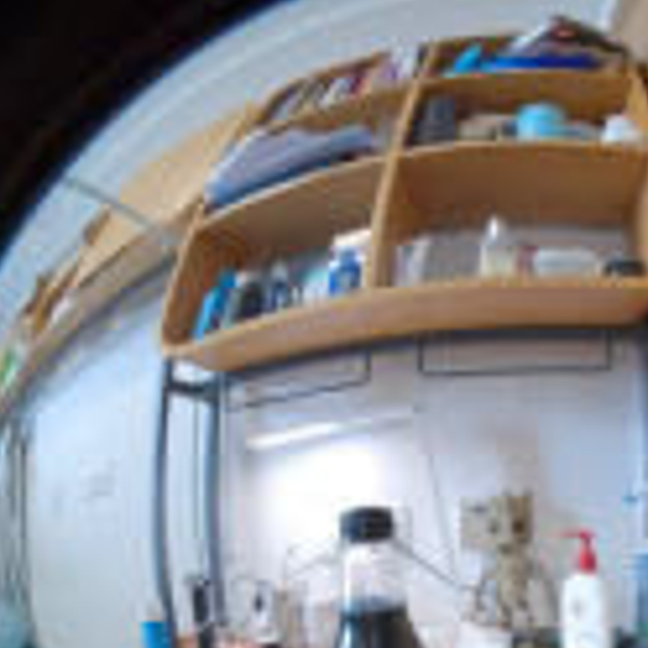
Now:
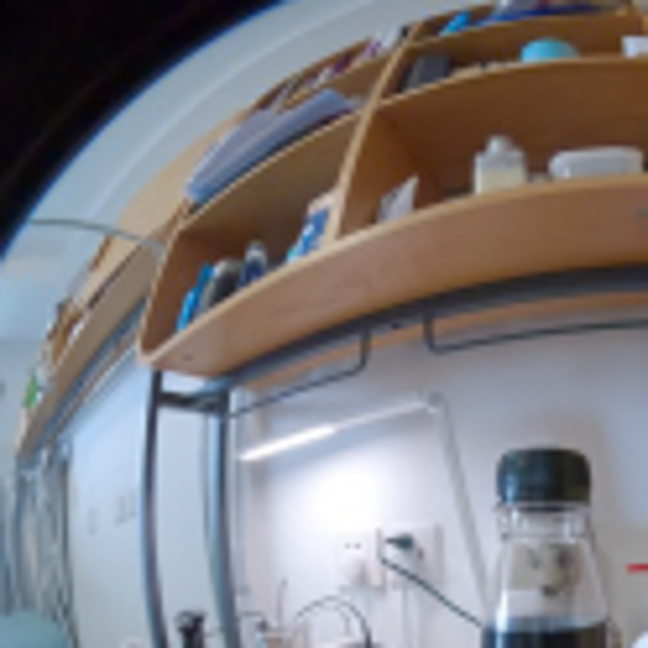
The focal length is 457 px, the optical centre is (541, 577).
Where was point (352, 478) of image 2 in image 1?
[339, 465]
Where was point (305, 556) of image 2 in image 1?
[293, 528]
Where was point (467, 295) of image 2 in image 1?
[452, 336]
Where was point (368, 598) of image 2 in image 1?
hidden
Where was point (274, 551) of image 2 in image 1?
[263, 524]
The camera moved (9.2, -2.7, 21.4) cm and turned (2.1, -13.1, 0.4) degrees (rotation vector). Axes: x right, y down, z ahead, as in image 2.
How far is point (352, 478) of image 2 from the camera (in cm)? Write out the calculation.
Same point in image 1: (339, 465)
Lens distortion: too large to triangulate
Depth by eye ≈ 63.5 cm
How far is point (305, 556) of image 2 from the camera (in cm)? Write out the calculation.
Same point in image 1: (293, 528)
Lens distortion: too large to triangulate
Depth by eye ≈ 66.8 cm
